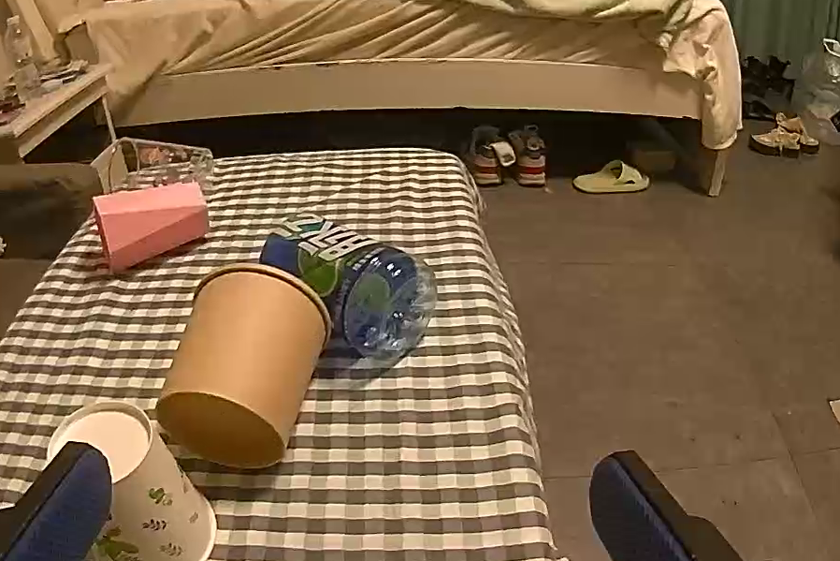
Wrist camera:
[request] Which vertical line of a 3x3 composition grid lies farther from the brown paper cup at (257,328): left or right?
[reply] right
[request] Poking the brown paper cup so it moves toward the image's vertical centre line: right or left side?
[reply] left
